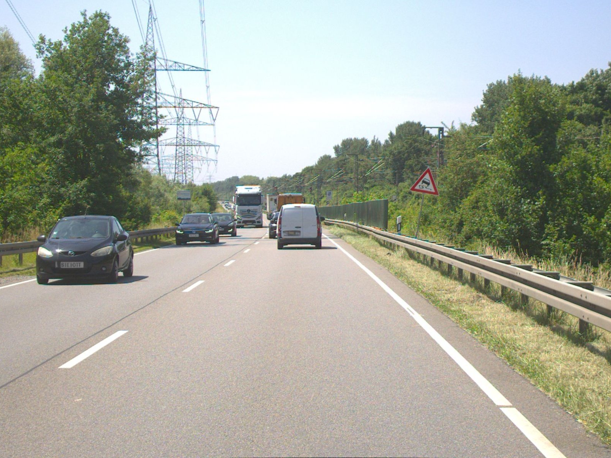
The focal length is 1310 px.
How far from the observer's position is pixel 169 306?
66.1 ft

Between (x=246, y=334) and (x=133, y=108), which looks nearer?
(x=246, y=334)

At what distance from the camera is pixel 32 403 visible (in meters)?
10.1

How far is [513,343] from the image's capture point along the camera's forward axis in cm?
1339

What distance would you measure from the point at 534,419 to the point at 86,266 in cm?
2017

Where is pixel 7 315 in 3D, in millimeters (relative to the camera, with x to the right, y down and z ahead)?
(-4272, 1239, 18861)

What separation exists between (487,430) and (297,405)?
1.70 m

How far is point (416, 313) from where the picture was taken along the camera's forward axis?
18.3 metres

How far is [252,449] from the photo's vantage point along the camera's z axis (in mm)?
8132

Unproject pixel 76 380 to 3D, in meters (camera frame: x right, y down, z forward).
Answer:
(-2.00, 1.32, 11.47)

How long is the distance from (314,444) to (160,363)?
4.68 meters

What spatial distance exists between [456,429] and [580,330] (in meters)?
5.51

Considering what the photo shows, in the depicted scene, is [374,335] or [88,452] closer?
[88,452]

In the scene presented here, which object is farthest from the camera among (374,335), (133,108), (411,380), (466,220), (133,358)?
(133,108)

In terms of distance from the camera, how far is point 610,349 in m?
13.0

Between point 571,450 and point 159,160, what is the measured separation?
5434 centimetres

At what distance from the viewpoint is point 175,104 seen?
59.0 meters

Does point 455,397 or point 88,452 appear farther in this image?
point 455,397

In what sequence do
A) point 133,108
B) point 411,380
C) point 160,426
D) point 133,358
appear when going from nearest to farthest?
point 160,426 < point 411,380 < point 133,358 < point 133,108

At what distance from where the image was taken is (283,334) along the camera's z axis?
15.5 meters

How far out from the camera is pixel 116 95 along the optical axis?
58.6 m

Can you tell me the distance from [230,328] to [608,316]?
19.7 ft

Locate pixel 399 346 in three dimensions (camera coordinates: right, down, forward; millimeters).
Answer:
(1015, 1266, 14129)
